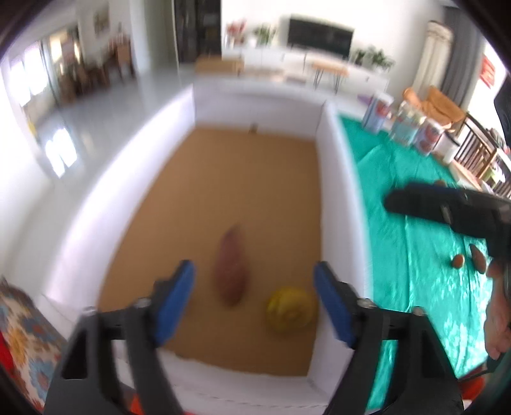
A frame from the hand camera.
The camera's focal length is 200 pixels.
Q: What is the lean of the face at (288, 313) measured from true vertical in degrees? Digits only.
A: 68
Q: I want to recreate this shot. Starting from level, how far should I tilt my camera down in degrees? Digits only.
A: 54
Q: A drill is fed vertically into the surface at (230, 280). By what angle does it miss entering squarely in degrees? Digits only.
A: 8
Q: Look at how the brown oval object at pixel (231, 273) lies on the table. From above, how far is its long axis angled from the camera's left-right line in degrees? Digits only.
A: 86
